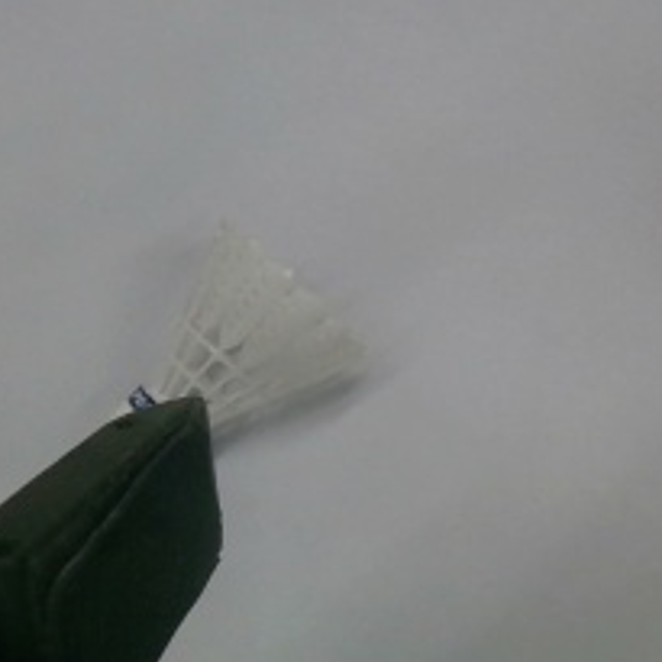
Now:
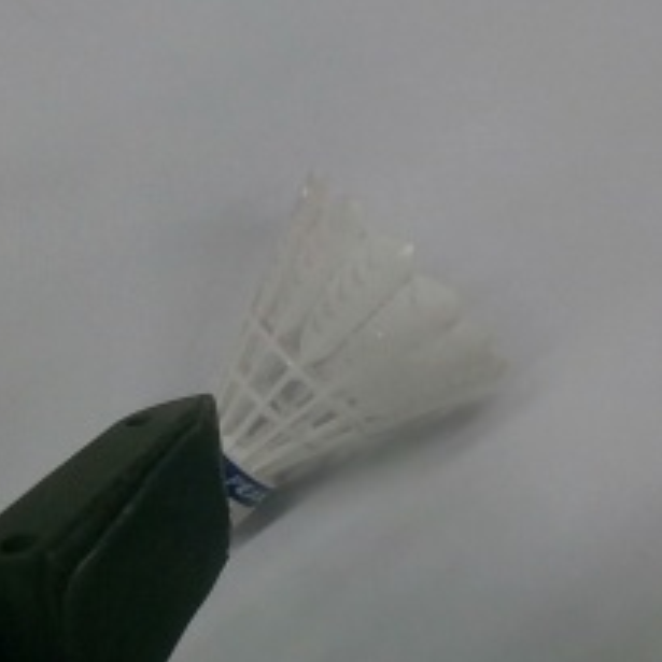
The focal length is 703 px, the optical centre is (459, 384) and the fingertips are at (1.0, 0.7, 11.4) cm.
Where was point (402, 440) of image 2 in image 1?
[298, 408]
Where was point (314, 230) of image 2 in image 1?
[226, 260]
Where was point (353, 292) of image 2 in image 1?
[254, 301]
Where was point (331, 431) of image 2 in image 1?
[244, 397]
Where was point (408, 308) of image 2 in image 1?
[292, 311]
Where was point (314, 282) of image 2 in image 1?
[227, 295]
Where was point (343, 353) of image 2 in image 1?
[249, 343]
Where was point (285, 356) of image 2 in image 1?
[210, 346]
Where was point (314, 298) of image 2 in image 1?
[228, 306]
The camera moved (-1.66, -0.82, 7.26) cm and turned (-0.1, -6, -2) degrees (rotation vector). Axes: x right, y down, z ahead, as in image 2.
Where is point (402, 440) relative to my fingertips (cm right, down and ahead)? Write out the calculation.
Match in image 1: (298, 408)
Lens distortion: small
Without the rotation = (298, 408) rotated by (0.1, 6, 2) degrees = (373, 402)
Disparity in y = 402 - 440 = -38 px
Pixels from centre = 402 - 384 = 18 px
Depth = (focal length × move down - pixels from centre × move ahead) / disparity = (703 × (-0.82) - 18 × 7.26) / (-38) = (-576.46 - 130.68) / (-38) = -707.14 / (-38) = 18.6 cm
Right of the camera = (x - centre x) × depth / focal length = (402 - 459) × 18.6 / 703 = -1.5 cm
Down from the camera = (y - centre y) × depth / focal length = (440 - 384) × 18.6 / 703 = 1.5 cm
Offset = (right, down, depth) - fingertips = (-1.5, 1.5, 18.6) - (1.0, 0.7, 11.4) = (-2.5, 0.8, 7.2) cm
Is that point where the fingertips would close? no
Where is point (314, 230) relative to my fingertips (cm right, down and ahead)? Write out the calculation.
Match in image 1: (226, 260)
Lens distortion: small
Without the rotation = (226, 260) rotated by (0.1, 6, 2) degrees = (309, 256)
Disparity in y = 256 - 230 = 26 px
Pixels from centre = 256 - 384 = -128 px
Depth = (focal length × move down - pixels from centre × move ahead) / disparity = (703 × (-0.82) - (-128) × 7.26) / 26 = (-576.46 - (-929.28)) / 26 = 352.82 / 26 = 13.6 cm
Right of the camera = (x - centre x) × depth / focal length = (314 - 459) × 13.6 / 703 = -2.8 cm
Down from the camera = (y - centre y) × depth / focal length = (230 - 384) × 13.6 / 703 = -3.0 cm
Offset = (right, down, depth) - fingertips = (-2.8, -3.0, 13.6) - (1.0, 0.7, 11.4) = (-3.8, -3.7, 2.2) cm
Is that point where the fingertips would close? no
